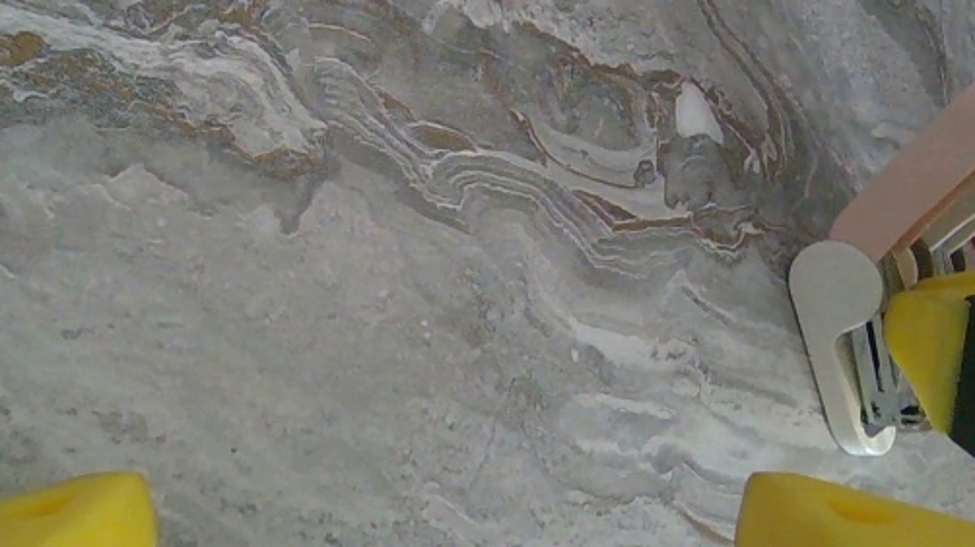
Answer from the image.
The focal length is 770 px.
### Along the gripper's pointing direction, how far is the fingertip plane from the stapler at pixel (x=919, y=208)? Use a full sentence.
In the gripper's forward direction, the gap from the tips to the stapler at pixel (x=919, y=208) measures 11.7 centimeters.

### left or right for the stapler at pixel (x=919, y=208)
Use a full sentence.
The stapler at pixel (x=919, y=208) lies to the gripper's right.

